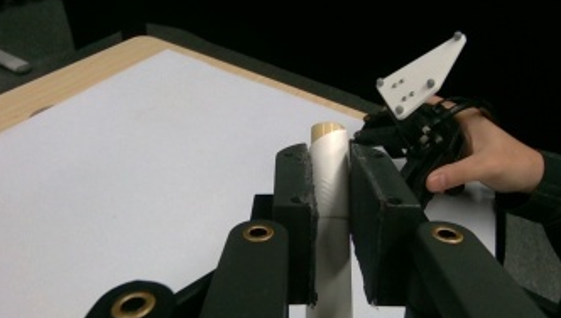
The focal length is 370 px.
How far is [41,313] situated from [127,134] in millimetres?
204

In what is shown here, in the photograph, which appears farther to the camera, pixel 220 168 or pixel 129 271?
pixel 220 168

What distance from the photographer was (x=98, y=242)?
0.31 metres

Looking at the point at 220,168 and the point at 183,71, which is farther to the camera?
the point at 183,71

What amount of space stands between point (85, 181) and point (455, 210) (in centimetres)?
37.9

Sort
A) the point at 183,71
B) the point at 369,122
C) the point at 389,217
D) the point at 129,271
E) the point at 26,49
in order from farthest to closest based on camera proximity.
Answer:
the point at 26,49
the point at 183,71
the point at 369,122
the point at 129,271
the point at 389,217

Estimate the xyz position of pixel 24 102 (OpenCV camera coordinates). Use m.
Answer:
(-0.320, -0.071, 0.469)

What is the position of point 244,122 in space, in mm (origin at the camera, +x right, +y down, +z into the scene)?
(-45, -45, 460)

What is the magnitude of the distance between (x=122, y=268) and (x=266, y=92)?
304mm

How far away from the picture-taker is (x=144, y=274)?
0.971ft

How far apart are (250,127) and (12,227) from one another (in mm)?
251

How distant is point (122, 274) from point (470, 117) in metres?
0.34

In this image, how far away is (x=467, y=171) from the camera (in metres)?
0.31

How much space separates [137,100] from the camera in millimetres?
469

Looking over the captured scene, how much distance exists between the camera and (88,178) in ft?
1.20

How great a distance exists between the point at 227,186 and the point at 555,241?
1.156 feet

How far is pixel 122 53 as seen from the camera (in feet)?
1.89

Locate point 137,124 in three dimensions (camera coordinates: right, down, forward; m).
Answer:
(-0.166, -0.041, 0.433)

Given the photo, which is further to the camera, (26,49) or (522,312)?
(26,49)

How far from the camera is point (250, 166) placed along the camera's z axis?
403 mm

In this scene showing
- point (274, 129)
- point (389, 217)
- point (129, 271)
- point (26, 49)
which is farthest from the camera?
point (26, 49)

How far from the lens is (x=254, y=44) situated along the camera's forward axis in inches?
38.93

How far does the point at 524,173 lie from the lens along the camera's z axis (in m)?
0.33
